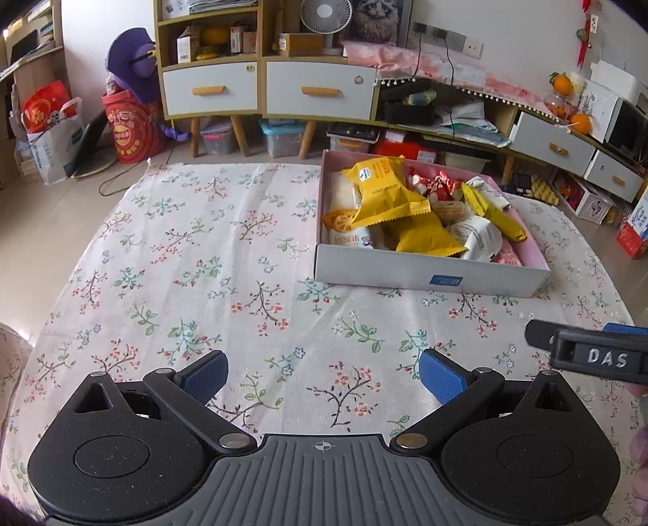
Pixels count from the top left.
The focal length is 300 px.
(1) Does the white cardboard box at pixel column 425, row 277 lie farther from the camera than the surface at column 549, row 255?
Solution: no
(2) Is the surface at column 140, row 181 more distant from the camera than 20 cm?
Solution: yes
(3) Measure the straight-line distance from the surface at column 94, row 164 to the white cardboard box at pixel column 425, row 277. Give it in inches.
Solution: 62 in
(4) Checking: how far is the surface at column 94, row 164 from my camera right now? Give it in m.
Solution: 1.08 m
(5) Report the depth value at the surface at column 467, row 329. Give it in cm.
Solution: 26 cm
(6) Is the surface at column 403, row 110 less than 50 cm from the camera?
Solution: no
